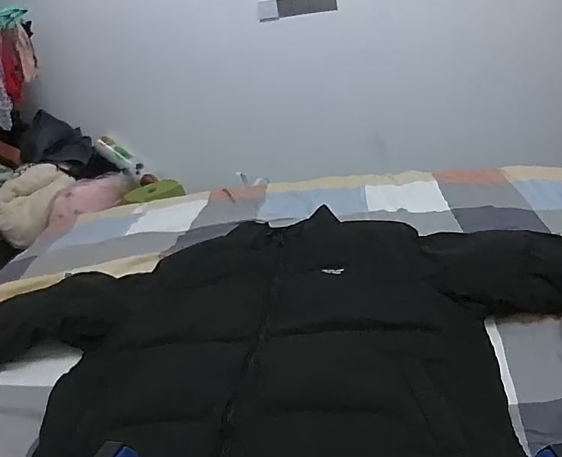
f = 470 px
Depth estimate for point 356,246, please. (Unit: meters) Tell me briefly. The distance between the lens and point 356,246 is 0.749 meters.
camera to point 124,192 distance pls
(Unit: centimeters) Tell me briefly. The depth of point 124,192 is 213.0 centimeters.
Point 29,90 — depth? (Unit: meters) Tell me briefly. From where the picture was taken, point 29,90 is about 2.196 meters away.
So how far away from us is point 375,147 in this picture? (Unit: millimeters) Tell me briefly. Point 375,147 is at a depth of 2089 millimeters.
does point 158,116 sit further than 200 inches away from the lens no
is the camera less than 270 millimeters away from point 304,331 no
